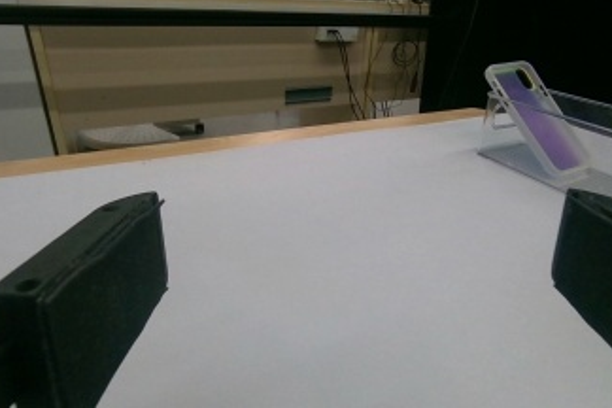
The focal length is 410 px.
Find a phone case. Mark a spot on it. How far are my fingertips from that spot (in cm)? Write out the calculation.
Where the fingertips would meet: pixel (353, 204), depth ≈ 11.2 cm
Phone case: pixel (514, 82), depth ≈ 47.0 cm
Forward = object depth - fingertip depth = 47.0 - 11.2 = 35.8 cm
Right of the fingertips ≈ 22.1 cm
Down from the fingertips ≈ -12.0 cm
Straight-line distance = √(forward² + right² + down²) = √(35.8² + 22.1² + (-12.0)²) = 43.7 cm
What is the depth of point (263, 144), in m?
0.471
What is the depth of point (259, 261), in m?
0.274
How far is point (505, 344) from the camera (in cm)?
22.0
